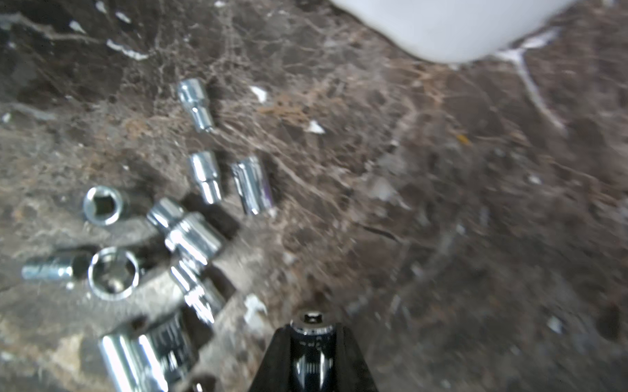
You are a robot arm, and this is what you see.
Question: Please tell me the depth of the surface at (179, 20) as seen from the camera. Measure in inches.
Answer: It's 4.0 inches away.

Question: I need the actual distance from the surface at (454, 386) to the surface at (428, 189), not the on-screen one. Measure in inches.
Answer: About 3.4 inches, straight-line.

Question: How far from the camera would you say the surface at (435, 40) is, in inches?
Answer: It's 3.6 inches away.

Question: Length of the straight line joining the surface at (262, 120) and the surface at (435, 40), in inches?
Answer: The distance is about 2.9 inches.

Question: What's the spatial distance between the surface at (465, 389) and the surface at (402, 206), in inches?
Answer: Estimated: 3.4 inches.

Question: i need the depth for the surface at (454, 386)
Measure in inches.
Answer: Somewhere near 4.2 inches.

